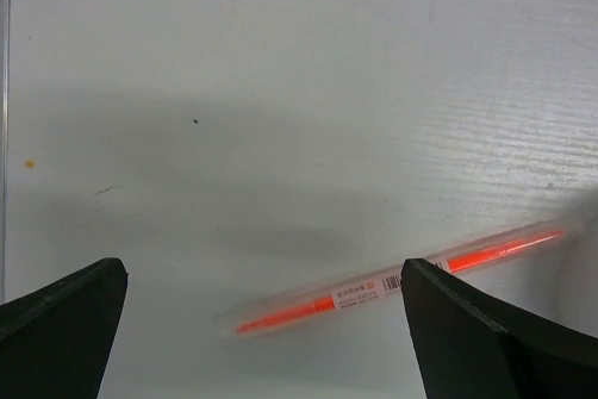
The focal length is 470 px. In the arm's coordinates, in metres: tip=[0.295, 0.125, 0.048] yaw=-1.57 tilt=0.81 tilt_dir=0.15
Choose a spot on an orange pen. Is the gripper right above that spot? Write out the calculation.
Orange pen: at (380, 284)
Where the gripper would land: (285, 246)
Gap right in the image ≈ 0.040 m
Gap up in the image ≈ -0.015 m
Image right, in the arm's axes = (cos(yaw), sin(yaw)) = (cos(-1.57), sin(-1.57)) = (0.001, -1.000)
Image up, in the arm's axes = (-sin(yaw), cos(yaw)) = (1.000, 0.001)
Move = gap right · image right + gap up · image up = 0.040 · (0.001, -1.000) + (-0.015) · (1.000, 0.001) = (-0.015, -0.040) m
Goal = tip + move = (0.295, 0.125) + (-0.015, -0.040) = (0.280, 0.085) m
Length of the move = √((-0.015)² + (-0.040)²) = 0.043 m
Lined up (within 0.02 m)? 0.043 ≥ 0.02, so no
